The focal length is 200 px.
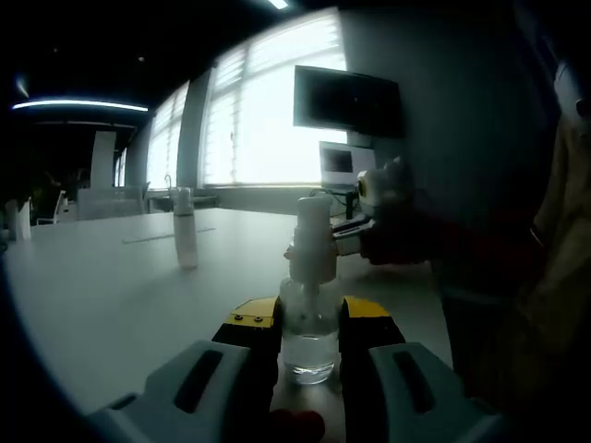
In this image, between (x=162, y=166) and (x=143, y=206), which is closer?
(x=143, y=206)

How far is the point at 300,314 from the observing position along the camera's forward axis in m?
0.083

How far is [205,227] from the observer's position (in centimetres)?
58.6

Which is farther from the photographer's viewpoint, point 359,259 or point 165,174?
point 165,174

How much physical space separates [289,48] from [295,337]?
2034mm

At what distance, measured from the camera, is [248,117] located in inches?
63.09

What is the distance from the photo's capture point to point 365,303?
0.093 metres

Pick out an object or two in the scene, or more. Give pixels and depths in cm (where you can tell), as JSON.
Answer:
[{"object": "clear pump bottle", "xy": [309, 346]}, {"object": "dark monitor", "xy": [346, 100], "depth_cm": 82.7}, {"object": "white table", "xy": [120, 295]}]

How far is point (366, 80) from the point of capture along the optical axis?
0.818m

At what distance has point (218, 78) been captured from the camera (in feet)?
6.004

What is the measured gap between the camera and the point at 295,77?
2.601 ft

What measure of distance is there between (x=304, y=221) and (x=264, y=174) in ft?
5.083

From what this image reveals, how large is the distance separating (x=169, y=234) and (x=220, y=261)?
28.0cm

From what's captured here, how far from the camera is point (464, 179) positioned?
28.42 inches

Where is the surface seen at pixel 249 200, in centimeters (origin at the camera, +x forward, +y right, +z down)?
(166.6, -45.1, -12.9)

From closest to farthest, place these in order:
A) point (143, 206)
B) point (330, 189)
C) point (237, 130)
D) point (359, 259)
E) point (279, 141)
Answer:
point (359, 259), point (330, 189), point (279, 141), point (237, 130), point (143, 206)

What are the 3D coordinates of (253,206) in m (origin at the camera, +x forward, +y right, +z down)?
(1.650, -0.413, -0.080)

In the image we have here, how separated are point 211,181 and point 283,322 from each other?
83.23 inches
